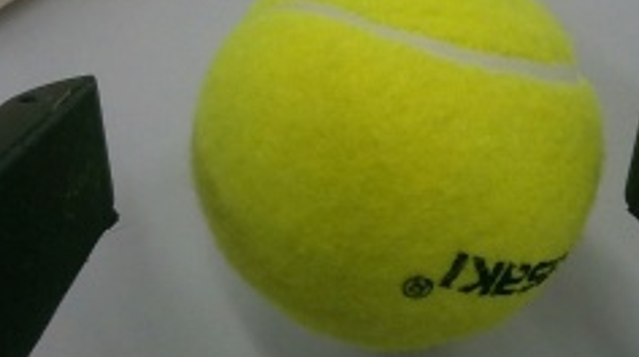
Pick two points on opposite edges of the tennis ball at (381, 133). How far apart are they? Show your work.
True size ≈ 5.8 cm
Endpoints: (238, 24), (556, 268)
Size in the image = √((556 − 238)² + (268 − 24)²) = 401 px
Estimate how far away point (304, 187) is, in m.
0.076
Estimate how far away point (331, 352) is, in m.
0.121
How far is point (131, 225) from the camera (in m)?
0.140
